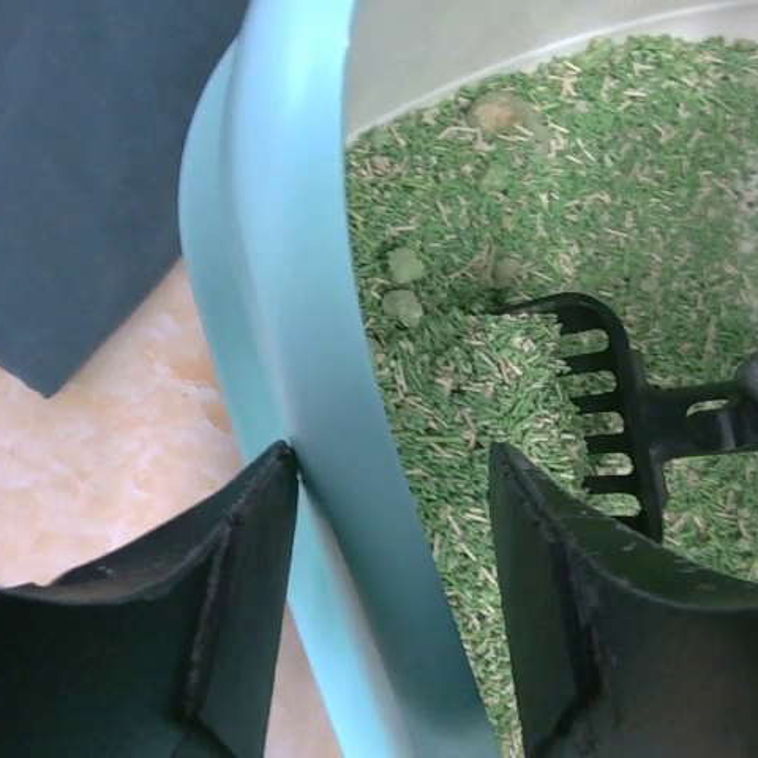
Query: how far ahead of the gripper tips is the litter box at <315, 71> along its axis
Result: Something like 1.0 inches.
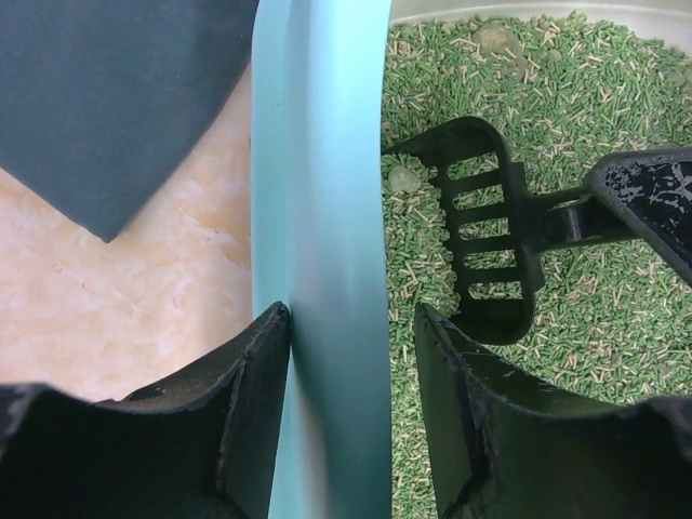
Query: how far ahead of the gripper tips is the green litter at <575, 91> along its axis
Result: Something like 6.1 inches.
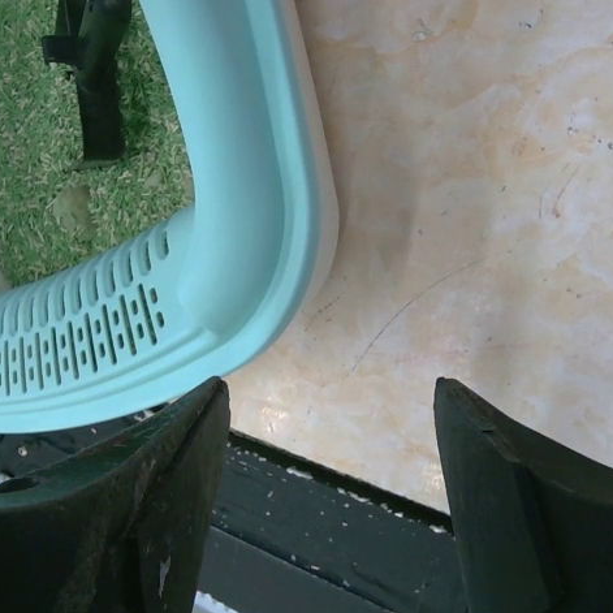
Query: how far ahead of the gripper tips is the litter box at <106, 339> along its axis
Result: Something like 2.9 inches.
